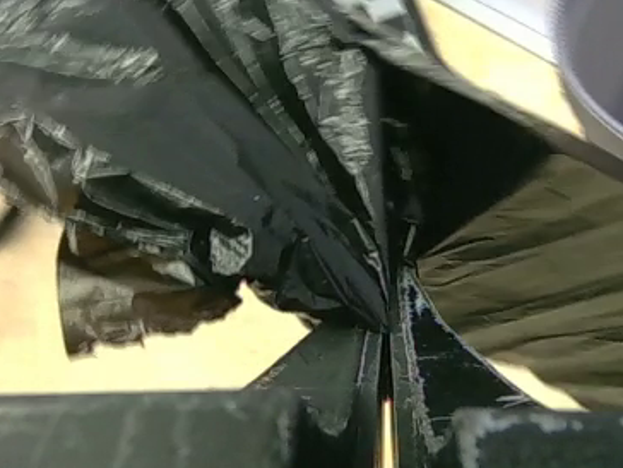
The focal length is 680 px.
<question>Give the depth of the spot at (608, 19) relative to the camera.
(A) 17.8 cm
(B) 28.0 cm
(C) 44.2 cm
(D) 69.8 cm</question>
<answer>(B)</answer>
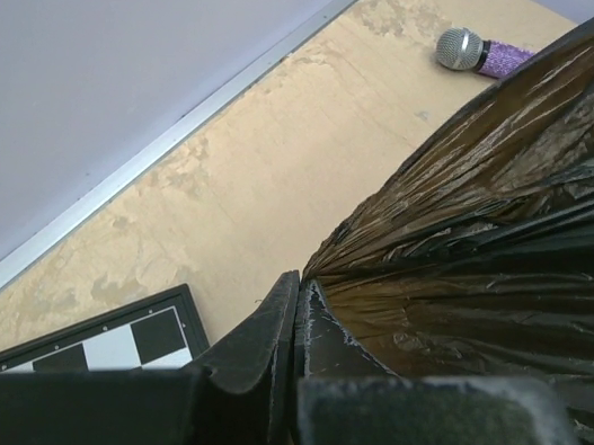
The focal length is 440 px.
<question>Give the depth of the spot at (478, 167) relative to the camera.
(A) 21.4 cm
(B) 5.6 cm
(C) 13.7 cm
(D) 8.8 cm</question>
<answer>(C)</answer>
